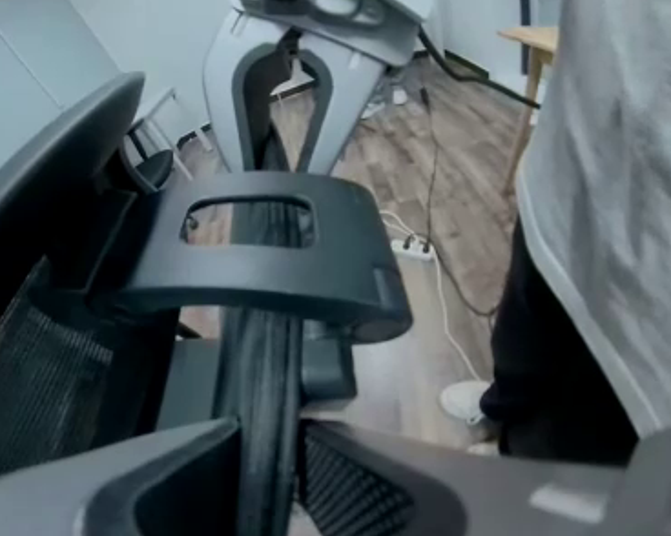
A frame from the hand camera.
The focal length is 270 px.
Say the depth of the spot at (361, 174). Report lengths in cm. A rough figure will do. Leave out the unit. 189
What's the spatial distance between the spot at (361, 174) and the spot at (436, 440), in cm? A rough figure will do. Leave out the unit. 159
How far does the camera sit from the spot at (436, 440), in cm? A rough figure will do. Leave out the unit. 89
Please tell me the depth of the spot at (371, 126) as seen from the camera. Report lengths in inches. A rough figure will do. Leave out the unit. 89
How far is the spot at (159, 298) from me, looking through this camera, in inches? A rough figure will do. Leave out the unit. 4
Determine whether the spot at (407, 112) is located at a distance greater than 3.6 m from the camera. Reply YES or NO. NO
